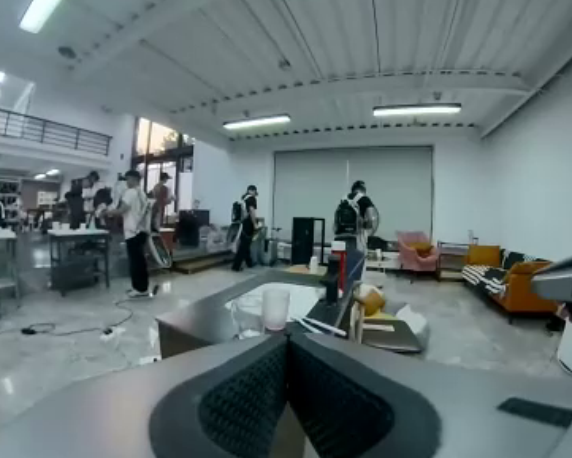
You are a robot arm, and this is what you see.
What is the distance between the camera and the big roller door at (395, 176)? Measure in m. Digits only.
4.5
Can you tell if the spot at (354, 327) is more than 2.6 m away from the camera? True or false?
false
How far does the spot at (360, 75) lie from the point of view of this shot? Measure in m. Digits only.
2.6
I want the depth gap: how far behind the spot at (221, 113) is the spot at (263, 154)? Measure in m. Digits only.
1.5
